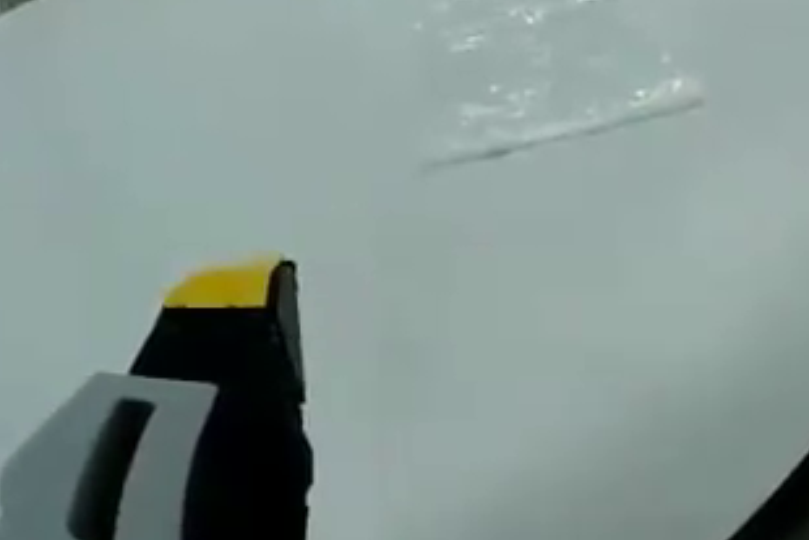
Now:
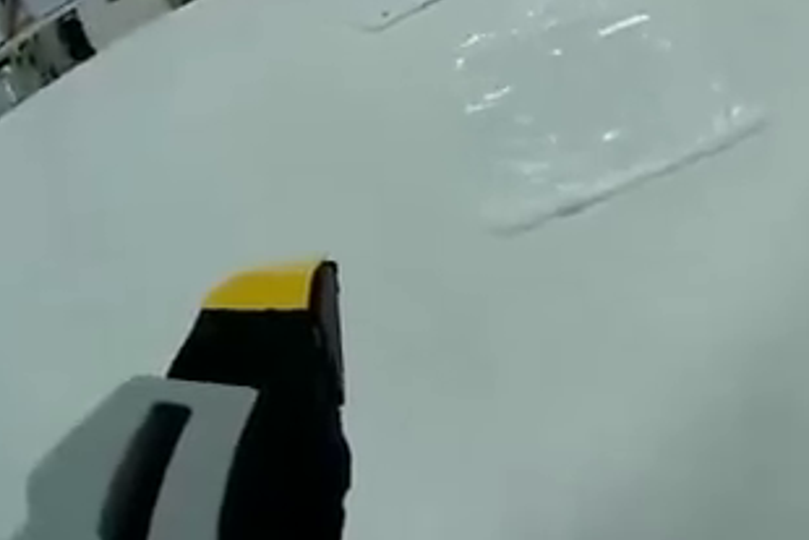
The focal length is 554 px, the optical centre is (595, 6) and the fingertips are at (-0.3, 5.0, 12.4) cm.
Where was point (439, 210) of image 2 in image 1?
[378, 142]
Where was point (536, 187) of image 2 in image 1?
[472, 130]
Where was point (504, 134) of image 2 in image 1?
[454, 81]
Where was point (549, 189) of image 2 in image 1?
[483, 132]
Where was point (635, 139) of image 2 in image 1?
[577, 97]
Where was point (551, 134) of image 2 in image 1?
[495, 84]
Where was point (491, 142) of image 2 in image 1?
[440, 86]
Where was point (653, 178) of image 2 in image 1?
[587, 134]
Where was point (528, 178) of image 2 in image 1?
[467, 121]
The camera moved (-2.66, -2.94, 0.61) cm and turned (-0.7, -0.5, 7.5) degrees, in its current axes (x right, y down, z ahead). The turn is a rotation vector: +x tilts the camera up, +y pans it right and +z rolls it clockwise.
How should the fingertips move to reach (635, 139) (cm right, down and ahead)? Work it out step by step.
Same point in image 1: (577, 97)
Lens distortion: small
Without the rotation = (577, 97) rotated by (0.7, 0.5, -7.5) degrees = (593, 91)
Disparity in y = 91 - 139 = -48 px
Pixels from centre = 91 - 6 = 85 px
Depth = (focal length * move down - pixels from centre * move ahead) / disparity = (554 * (-2.94) - 85 * 0.61) / (-48) = (-1628.76 - 51.85) / (-48) = -1680.61 / (-48) = 35.0 cm
Right of the camera: about 2.6 cm
Down from the camera: about 8.6 cm
Offset = (right, down, depth) - fingertips = (2.6, 8.6, 35.0) - (-0.3, 5.0, 12.4) = (2.9, 3.6, 22.6) cm
Is that point where the fingertips would close? no
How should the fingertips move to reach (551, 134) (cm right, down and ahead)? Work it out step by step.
Same point in image 1: (495, 84)
Lens distortion: small
Without the rotation = (495, 84) rotated by (0.7, 0.5, -7.5) degrees = (511, 89)
Disparity in y = 89 - 134 = -45 px
Pixels from centre = 89 - 6 = 83 px
Depth = (focal length * move down - pixels from centre * move ahead) / disparity = (554 * (-2.94) - 83 * 0.61) / (-45) = (-1628.76 - 50.63) / (-45) = -1679.39 / (-45) = 37.3 cm
Right of the camera: about -3.0 cm
Down from the camera: about 8.8 cm
Offset = (right, down, depth) - fingertips = (-3.0, 8.8, 37.3) - (-0.3, 5.0, 12.4) = (-2.7, 3.8, 24.9) cm
Is that point where the fingertips would close? no
